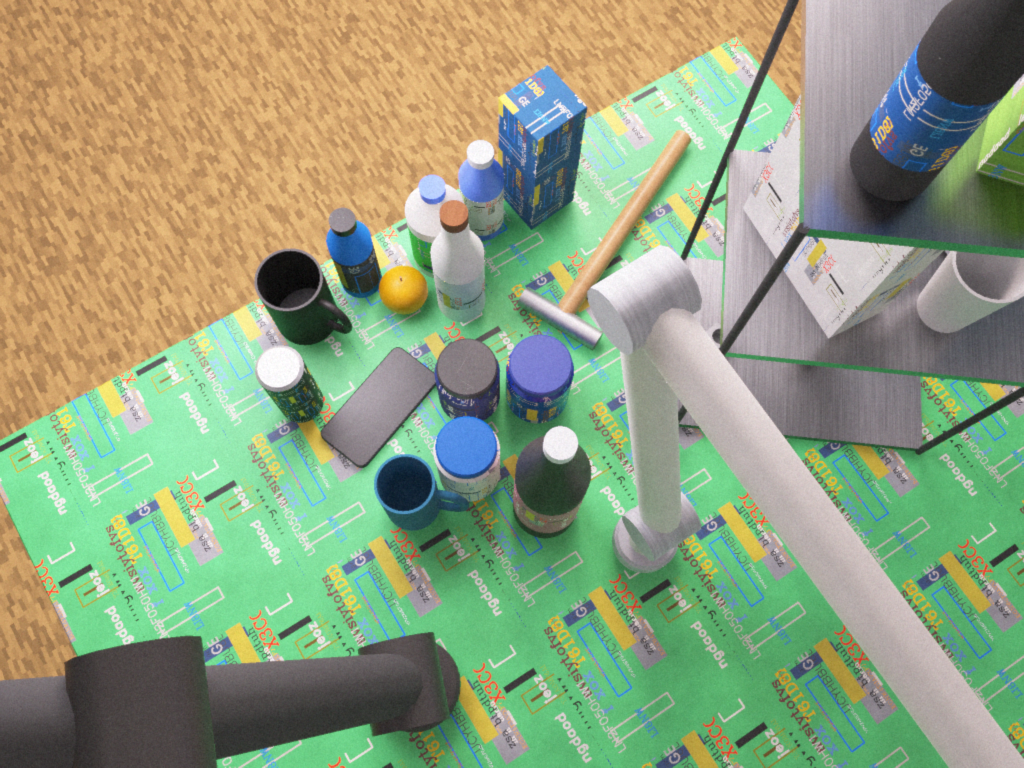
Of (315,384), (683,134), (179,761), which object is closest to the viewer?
(179,761)

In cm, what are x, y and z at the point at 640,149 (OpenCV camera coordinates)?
(17.2, -31.4, 128.2)

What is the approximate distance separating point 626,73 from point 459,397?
1469 mm

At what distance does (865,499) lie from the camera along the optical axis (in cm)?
114.0

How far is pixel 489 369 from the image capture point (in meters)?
1.066

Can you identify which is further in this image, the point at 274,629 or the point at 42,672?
the point at 42,672

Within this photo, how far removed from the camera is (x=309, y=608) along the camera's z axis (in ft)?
3.582

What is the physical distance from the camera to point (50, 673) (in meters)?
1.845

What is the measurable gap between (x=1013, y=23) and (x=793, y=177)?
328 mm

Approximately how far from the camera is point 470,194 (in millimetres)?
1128

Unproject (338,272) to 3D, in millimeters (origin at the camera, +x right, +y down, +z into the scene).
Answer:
(-209, -135, 1156)

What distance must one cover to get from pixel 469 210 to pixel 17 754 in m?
0.799

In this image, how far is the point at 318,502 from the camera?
3.705 feet

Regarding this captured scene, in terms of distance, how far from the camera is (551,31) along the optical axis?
2314 mm

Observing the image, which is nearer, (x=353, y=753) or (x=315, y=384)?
(x=353, y=753)

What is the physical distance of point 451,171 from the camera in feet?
7.195

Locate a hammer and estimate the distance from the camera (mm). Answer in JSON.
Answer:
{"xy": [604, 253], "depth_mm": 1206}

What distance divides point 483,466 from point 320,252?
124.0 cm
